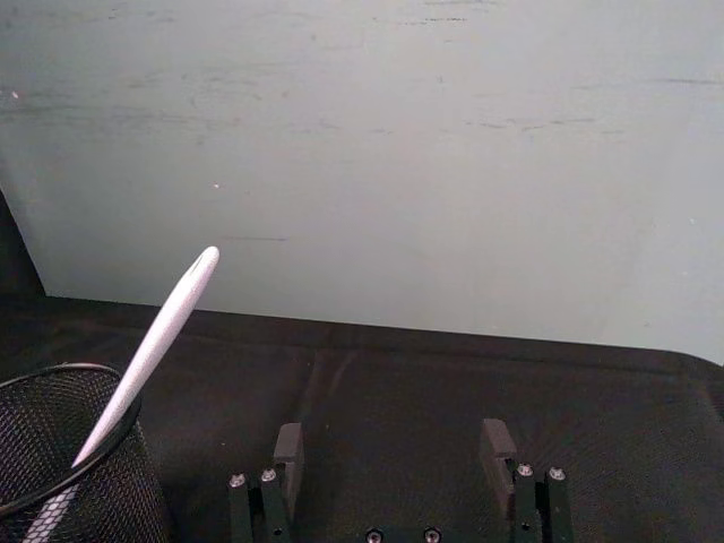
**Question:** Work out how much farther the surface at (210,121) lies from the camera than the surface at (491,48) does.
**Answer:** 10.9 centimetres

